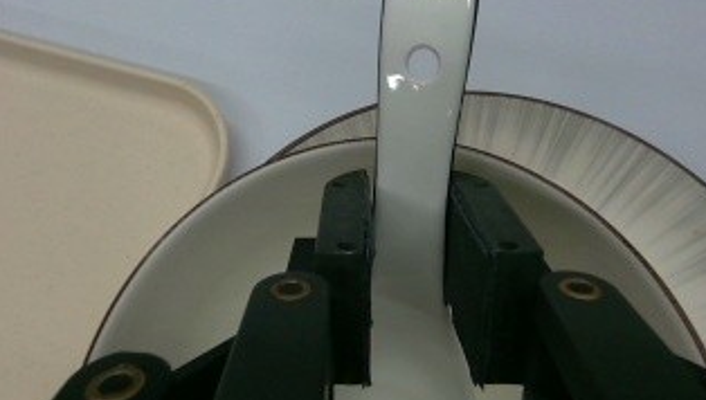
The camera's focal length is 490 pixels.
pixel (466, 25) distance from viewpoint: 0.081 m
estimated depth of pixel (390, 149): 0.087 m
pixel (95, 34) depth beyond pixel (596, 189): 0.053 m
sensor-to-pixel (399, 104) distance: 0.085 m
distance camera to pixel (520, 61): 0.195 m
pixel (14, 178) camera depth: 0.180 m
